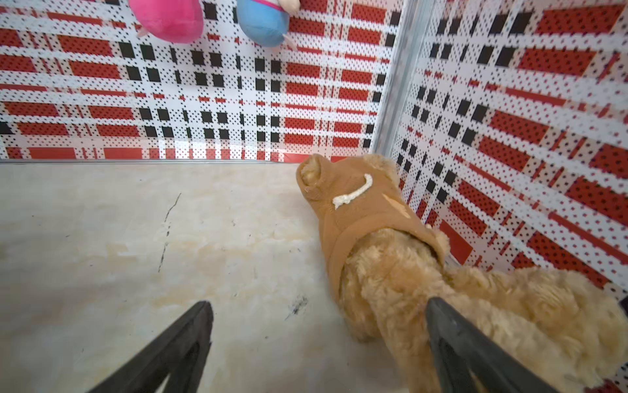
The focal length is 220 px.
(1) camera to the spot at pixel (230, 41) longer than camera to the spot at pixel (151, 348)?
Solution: Yep.
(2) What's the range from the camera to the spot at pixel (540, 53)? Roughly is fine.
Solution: 26 cm.
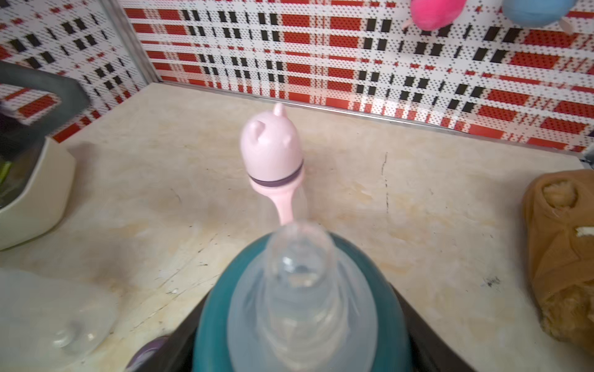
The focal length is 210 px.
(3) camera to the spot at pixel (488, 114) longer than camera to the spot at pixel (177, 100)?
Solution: Nope.
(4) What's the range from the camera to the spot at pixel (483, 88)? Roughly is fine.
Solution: 45 cm.
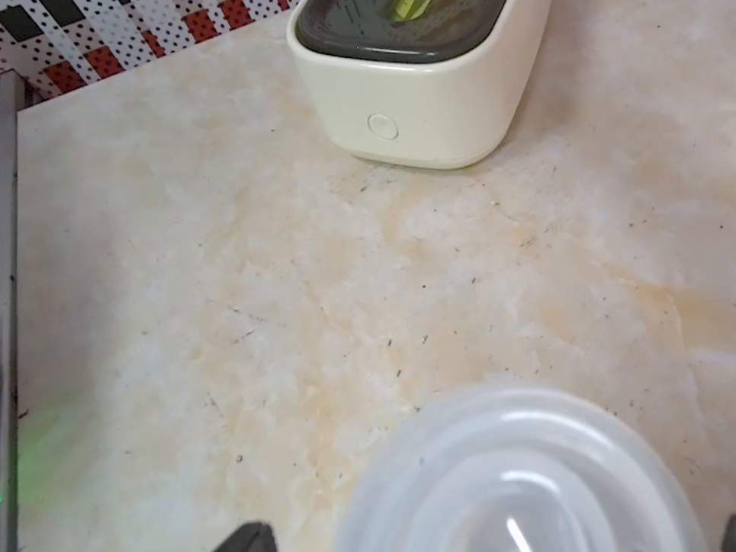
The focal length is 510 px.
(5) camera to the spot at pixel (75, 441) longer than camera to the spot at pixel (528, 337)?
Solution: Yep.
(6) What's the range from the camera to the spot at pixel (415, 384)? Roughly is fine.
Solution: 24 cm.
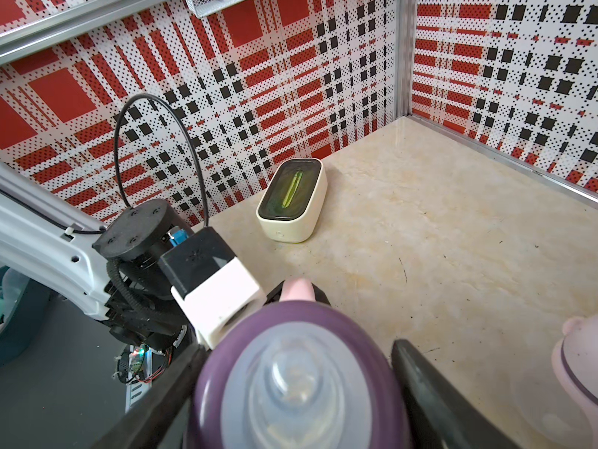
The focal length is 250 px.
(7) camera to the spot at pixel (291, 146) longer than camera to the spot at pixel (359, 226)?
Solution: Yep.
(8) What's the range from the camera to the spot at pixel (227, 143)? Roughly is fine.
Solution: 64 cm.
